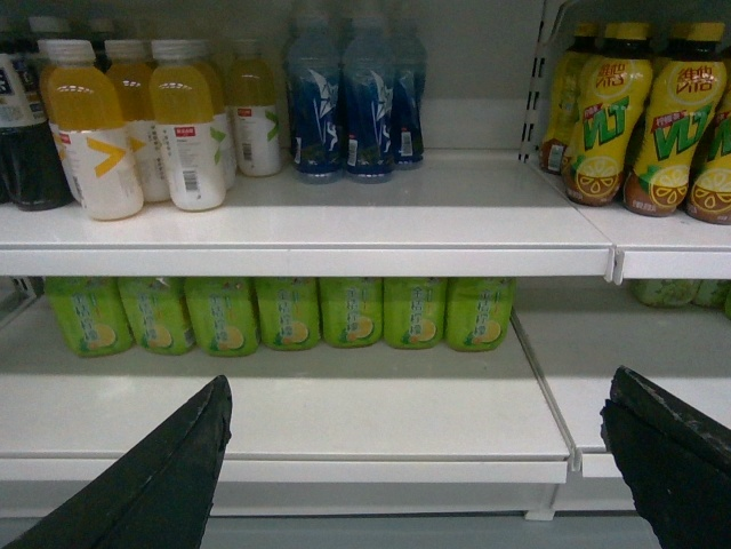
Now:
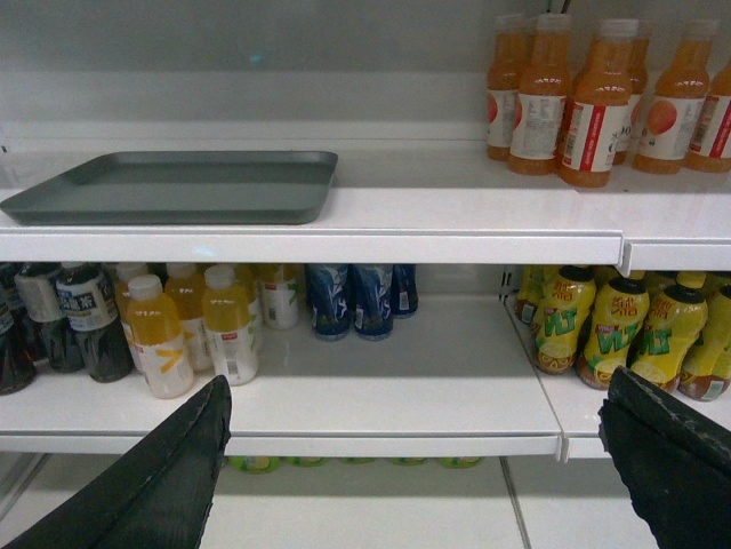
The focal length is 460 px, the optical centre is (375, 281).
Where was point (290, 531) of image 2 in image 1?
[268, 411]
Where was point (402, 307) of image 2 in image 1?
[405, 152]
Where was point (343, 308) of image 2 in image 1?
[333, 138]
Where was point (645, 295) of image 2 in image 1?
[724, 61]
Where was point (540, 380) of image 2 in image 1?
[578, 209]
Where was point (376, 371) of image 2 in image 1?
[373, 202]
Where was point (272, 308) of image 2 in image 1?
[247, 143]
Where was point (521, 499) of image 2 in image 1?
[550, 378]
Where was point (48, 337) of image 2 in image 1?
out of view
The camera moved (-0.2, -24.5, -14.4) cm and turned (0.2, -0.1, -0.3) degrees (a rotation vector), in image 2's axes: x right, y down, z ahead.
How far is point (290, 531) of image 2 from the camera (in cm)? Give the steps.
Same point in image 1: (268, 411)
Lens distortion: small
Corrected for the turn = (268, 411) rotated by (-0.2, 0.1, 0.3) degrees = (268, 412)
Disparity in y = 412 - 531 = -119 px
Pixels from centre = 412 - 281 = 131 px
Depth = (focal length * move down - pixels from centre * move ahead) / disparity = (460 * (-24.5) - 131 * (-14.4)) / (-119) = (-11270 - (-1886.4)) / (-119) = -9383.6 / (-119) = 78.9 cm
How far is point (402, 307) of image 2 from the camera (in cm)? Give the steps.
Same point in image 1: (405, 152)
Lens distortion: small
Corrected for the turn = (405, 152) rotated by (-0.2, 0.1, 0.3) degrees = (406, 154)
Disparity in y = 154 - 307 = -153 px
Pixels from centre = 154 - 281 = -127 px
Depth = (focal length * move down - pixels from centre * move ahead) / disparity = (460 * (-24.5) - (-127) * (-14.4)) / (-153) = (-11270 - 1828.8) / (-153) = -13098.8 / (-153) = 85.6 cm
